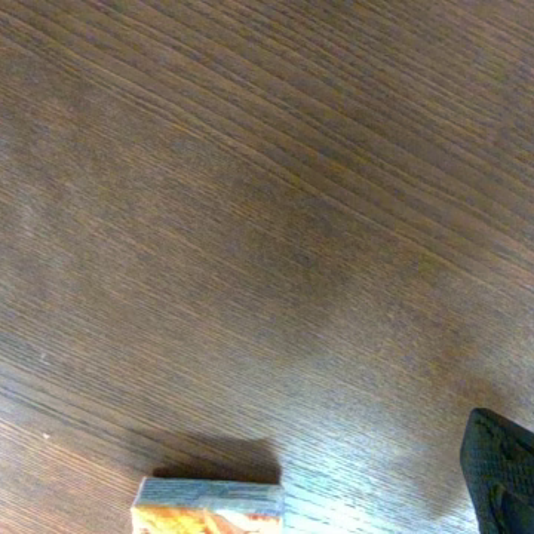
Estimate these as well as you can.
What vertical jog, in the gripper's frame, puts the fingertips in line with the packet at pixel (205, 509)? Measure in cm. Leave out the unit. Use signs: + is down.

13.4

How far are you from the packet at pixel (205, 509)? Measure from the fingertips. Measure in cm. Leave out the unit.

15.9

